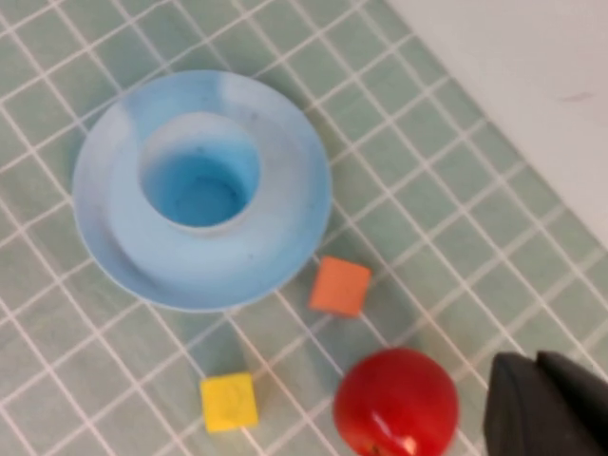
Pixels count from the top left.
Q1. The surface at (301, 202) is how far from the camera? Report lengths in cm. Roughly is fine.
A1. Estimated at 47 centimetres.

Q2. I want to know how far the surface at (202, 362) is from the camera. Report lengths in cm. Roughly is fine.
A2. I'd estimate 43 centimetres.

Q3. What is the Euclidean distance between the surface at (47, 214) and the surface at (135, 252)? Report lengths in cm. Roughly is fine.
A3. Just about 7 centimetres.

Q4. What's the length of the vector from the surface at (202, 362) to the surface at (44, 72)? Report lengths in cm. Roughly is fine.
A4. The distance is about 27 centimetres.

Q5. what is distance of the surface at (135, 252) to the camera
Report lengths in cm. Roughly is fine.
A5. The depth is 44 centimetres.

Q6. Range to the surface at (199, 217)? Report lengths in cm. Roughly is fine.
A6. The depth is 45 centimetres.

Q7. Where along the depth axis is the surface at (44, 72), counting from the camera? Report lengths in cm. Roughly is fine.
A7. It's roughly 47 centimetres from the lens.

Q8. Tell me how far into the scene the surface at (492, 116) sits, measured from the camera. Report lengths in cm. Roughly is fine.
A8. Estimated at 50 centimetres.

